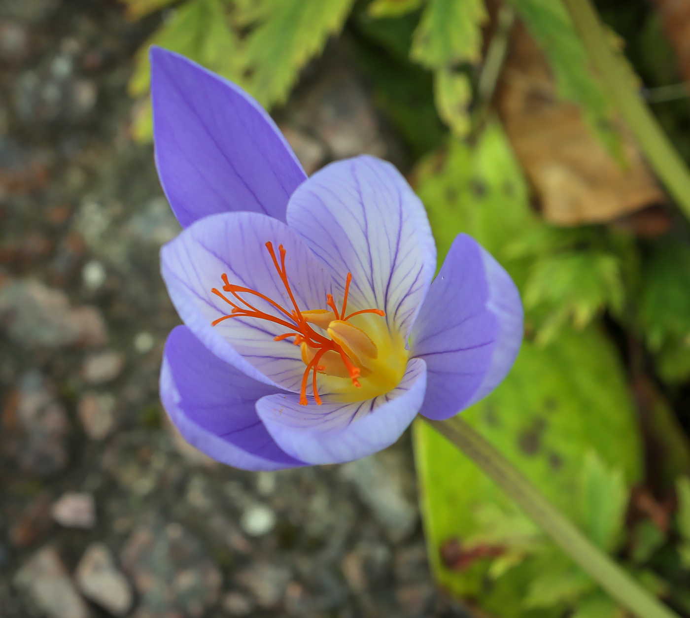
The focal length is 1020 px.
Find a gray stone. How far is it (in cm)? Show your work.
Position in the image: (37, 426)
Edge pixels: (32, 371), (43, 474)
Size in the image = √((43 − 32)² + (474 − 371)²) = 104 px
Physical size ≈ 1.9 cm
Depth = focal length × physical size ÷ size in the image = 1020 × 1.9 ÷ 104 = 18.6 cm
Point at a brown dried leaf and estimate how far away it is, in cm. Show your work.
Position in the image: (565, 147)
Edge pixels: (504, 65), (619, 216)
Size in the image = √((619 − 504)² + (216 − 65)²) = 190 px
Physical size ≈ 3.5 cm
Depth = focal length × physical size ÷ size in the image = 1020 × 3.5 ÷ 190 = 18.8 cm
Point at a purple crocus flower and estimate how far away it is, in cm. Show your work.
Position in the image: (309, 291)
Edge pixels: (154, 50), (426, 416)
Size in the image = √((426 − 154)² + (416 − 50)²) = 456 px
Physical size ≈ 5.6 cm
Depth = focal length × physical size ÷ size in the image = 1020 × 5.6 ÷ 456 = 12.5 cm
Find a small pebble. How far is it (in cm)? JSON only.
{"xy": [96, 414], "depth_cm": 18.6}
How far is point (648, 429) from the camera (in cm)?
18.0
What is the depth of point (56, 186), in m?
0.200
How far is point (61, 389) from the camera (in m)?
0.188
